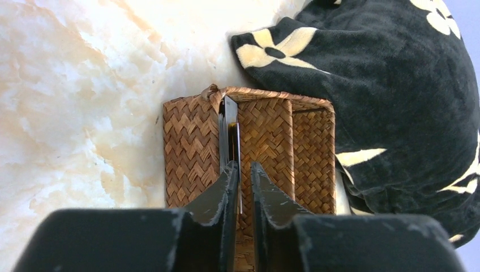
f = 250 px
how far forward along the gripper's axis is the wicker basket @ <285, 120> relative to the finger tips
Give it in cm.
8.4 cm
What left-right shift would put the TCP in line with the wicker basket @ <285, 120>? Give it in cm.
right: 4.0 cm
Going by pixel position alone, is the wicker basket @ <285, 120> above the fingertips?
yes
